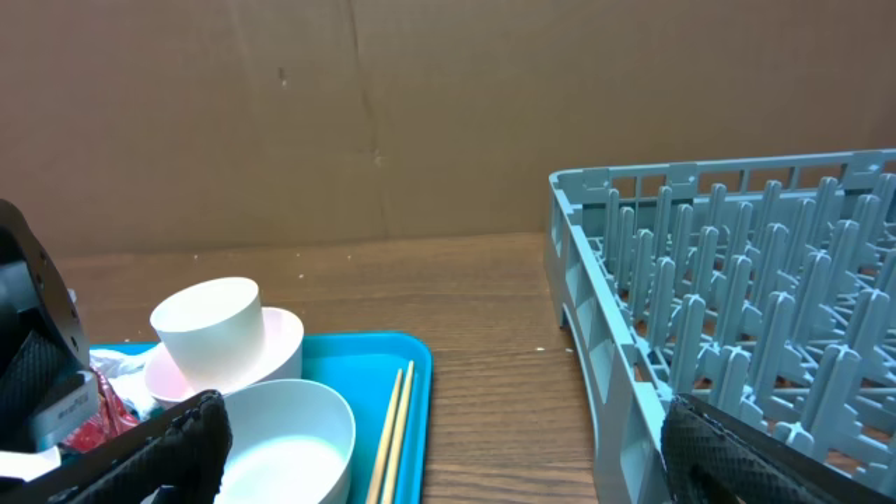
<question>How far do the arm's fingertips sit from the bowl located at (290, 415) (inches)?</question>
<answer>Roughly 10.0 in.</answer>
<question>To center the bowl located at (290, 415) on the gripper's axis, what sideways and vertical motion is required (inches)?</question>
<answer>Left 4.2 in, down 6.4 in.</answer>
